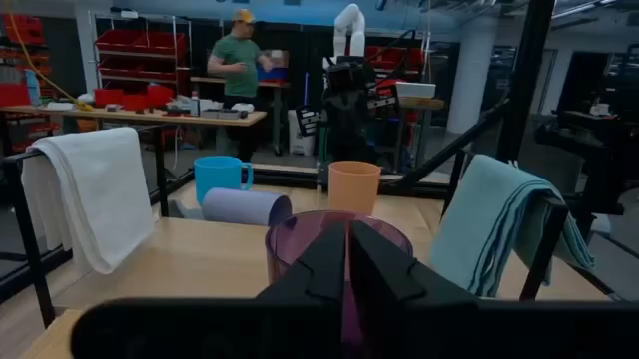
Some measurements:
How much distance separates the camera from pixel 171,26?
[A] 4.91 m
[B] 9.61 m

[A]

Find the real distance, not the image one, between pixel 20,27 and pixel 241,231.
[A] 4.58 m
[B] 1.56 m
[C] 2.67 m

[A]

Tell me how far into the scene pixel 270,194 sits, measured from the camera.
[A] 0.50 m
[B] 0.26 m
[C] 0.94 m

[A]

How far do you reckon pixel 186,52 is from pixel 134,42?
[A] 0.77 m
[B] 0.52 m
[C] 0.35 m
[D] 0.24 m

[A]

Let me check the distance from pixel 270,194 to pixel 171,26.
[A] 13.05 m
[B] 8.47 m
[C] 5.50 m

[C]

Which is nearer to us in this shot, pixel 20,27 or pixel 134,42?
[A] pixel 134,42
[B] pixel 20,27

[B]

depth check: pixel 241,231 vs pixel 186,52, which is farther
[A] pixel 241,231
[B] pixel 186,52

[B]

